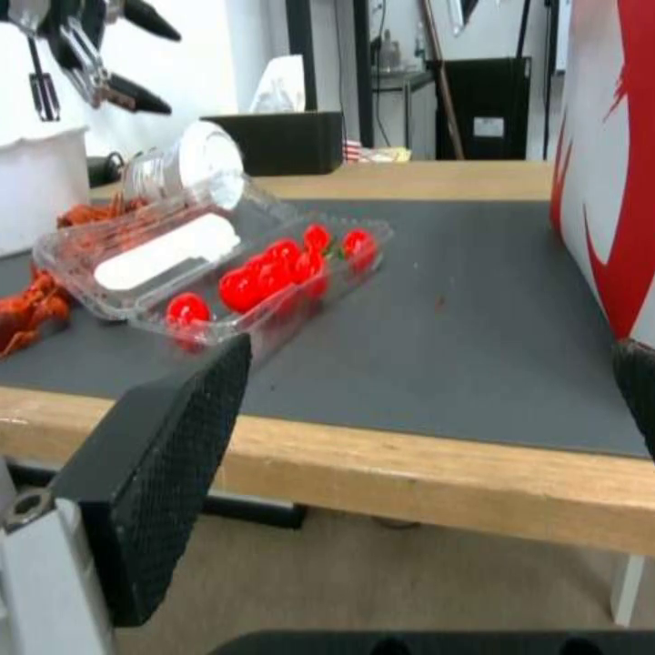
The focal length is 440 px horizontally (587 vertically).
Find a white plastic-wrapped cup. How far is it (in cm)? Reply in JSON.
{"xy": [205, 151], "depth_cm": 50.4}
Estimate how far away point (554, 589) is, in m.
1.07
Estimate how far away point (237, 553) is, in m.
1.18
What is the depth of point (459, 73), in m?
2.59
